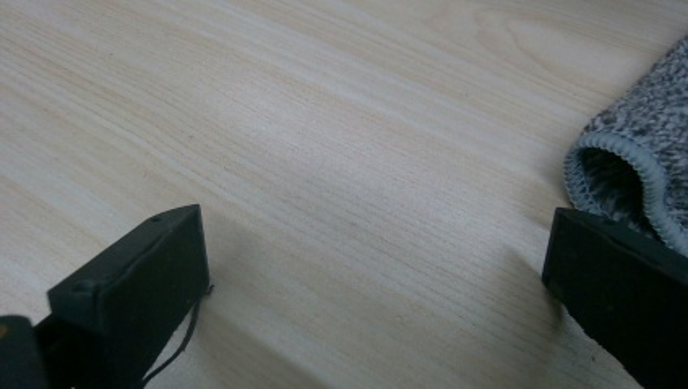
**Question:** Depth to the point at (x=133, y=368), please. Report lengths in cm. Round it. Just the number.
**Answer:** 6

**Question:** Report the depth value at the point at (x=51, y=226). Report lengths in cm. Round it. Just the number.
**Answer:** 10

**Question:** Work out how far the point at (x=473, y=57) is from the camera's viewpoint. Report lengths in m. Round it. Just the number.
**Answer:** 0.14

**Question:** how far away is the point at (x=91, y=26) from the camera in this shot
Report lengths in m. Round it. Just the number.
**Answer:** 0.14

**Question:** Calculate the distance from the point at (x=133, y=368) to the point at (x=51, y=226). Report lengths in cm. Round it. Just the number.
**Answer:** 7

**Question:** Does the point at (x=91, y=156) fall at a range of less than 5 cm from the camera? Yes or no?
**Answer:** no

